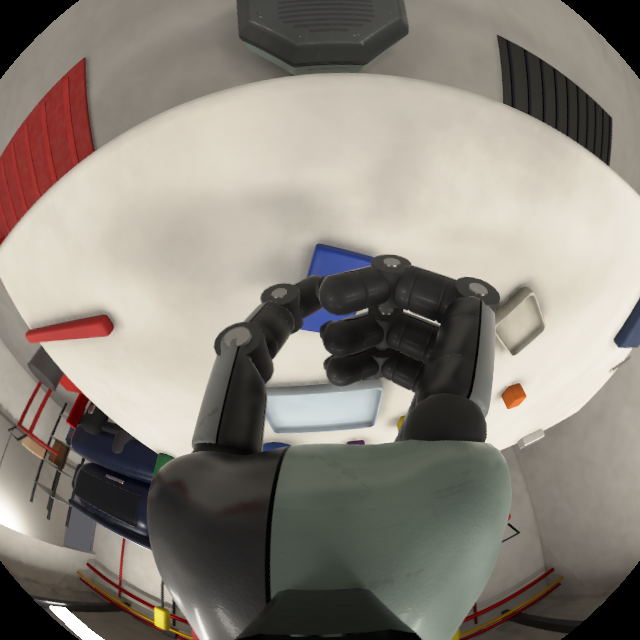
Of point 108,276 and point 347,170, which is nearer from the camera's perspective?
point 347,170

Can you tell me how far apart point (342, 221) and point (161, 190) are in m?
0.13

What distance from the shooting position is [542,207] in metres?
0.13

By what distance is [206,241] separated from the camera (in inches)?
5.97

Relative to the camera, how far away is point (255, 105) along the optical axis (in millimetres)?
96

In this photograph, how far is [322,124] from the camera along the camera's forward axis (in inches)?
4.22

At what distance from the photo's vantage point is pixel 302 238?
0.15 meters

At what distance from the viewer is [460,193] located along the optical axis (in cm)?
13.2

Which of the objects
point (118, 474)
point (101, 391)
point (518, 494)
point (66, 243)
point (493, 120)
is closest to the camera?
point (493, 120)

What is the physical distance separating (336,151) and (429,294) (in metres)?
0.10

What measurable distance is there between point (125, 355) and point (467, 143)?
0.39 meters

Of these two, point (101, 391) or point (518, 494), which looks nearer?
point (101, 391)

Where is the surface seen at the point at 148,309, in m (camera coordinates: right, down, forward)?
(-0.161, -0.010, 0.186)

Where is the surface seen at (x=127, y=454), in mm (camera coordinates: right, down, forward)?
(-1800, 1257, 1495)

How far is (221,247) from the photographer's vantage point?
0.16m

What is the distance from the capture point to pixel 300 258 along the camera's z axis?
16.5 cm

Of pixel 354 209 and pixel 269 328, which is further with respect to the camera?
pixel 354 209

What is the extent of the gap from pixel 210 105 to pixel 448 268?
0.672 feet

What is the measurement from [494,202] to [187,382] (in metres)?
0.36

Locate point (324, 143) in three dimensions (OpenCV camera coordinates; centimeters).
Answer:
(0.3, -10.3, 11.5)

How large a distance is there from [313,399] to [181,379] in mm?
165

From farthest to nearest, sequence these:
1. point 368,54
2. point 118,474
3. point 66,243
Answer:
1. point 118,474
2. point 368,54
3. point 66,243

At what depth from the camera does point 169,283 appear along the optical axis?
0.561ft
